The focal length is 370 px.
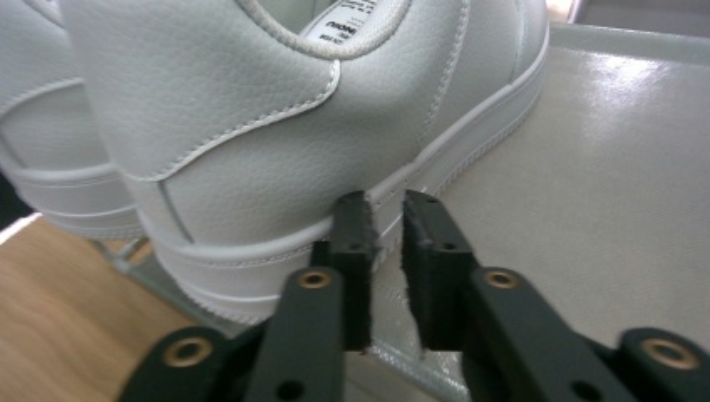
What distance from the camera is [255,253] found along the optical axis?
109 mm

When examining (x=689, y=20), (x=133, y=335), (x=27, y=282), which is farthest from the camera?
(x=689, y=20)

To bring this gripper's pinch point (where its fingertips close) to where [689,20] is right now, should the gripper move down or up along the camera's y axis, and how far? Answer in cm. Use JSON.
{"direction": "up", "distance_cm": 63.6}

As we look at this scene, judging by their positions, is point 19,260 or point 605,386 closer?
point 605,386

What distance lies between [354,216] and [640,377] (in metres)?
0.061

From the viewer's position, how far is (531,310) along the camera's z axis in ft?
0.203

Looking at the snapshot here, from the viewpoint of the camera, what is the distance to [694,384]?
0.049m

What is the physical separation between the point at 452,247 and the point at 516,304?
19 millimetres

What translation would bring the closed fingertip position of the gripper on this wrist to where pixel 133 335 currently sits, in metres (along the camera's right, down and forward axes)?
(-0.216, 0.120, 0.227)

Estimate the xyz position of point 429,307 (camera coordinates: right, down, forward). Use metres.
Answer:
(0.016, 0.023, 0.079)

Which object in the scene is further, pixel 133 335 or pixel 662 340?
pixel 133 335

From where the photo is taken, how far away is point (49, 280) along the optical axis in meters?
0.391

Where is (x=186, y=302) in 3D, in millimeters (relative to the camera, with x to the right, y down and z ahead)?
(-164, 100, 356)

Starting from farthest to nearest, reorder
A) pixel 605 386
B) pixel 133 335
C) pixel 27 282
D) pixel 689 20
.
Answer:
1. pixel 689 20
2. pixel 27 282
3. pixel 133 335
4. pixel 605 386

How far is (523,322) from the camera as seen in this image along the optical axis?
59mm

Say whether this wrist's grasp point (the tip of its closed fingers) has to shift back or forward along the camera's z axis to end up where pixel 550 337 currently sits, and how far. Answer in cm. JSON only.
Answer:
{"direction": "back", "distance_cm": 5.7}

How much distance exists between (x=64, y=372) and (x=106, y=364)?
1.44 inches

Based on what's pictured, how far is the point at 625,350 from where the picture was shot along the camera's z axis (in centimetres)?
5.6

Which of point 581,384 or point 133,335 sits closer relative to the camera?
point 581,384

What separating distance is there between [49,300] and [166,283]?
0.125 metres

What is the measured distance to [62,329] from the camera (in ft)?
1.154

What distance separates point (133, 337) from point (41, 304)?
0.123 metres

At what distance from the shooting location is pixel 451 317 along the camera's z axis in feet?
0.258

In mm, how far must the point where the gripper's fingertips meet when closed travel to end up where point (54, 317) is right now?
411

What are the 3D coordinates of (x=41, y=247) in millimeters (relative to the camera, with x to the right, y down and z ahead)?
(-369, 55, 425)

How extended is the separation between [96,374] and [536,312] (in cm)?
38.9

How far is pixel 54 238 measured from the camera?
431 mm
